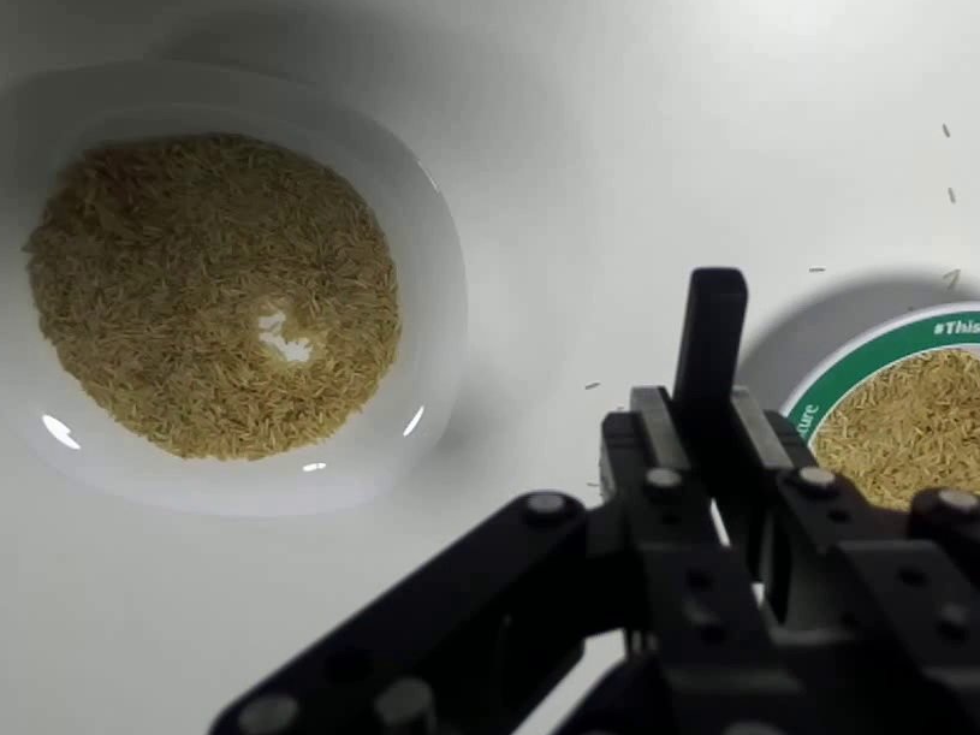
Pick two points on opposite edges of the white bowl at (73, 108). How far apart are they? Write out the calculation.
Real size ≈ 20.7 cm
Opposite edges: (191, 510), (214, 69)
Size in pixels = √((214 − 191)² + (510 − 69)²) = 442 px
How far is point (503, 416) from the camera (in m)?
0.424
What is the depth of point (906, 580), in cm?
9.9
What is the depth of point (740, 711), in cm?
7.6
